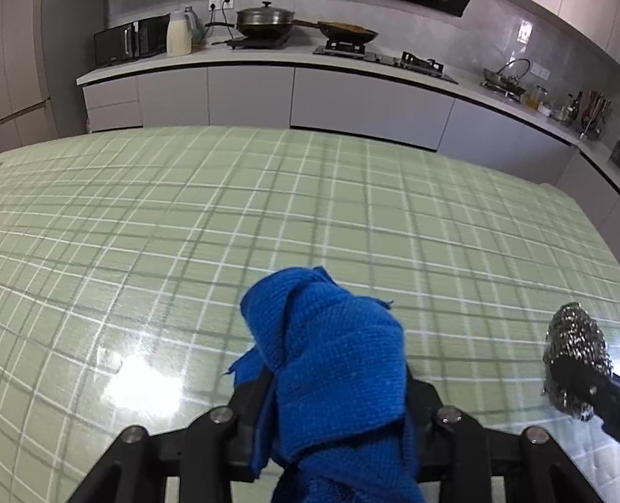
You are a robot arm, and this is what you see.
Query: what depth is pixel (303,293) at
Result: 10.5 centimeters.
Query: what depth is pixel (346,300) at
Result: 10.0 centimeters.
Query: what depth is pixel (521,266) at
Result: 24.2 centimeters.
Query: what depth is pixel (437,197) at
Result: 30.2 centimeters.
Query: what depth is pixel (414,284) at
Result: 21.3 centimeters.
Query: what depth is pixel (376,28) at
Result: 128.4 centimeters.
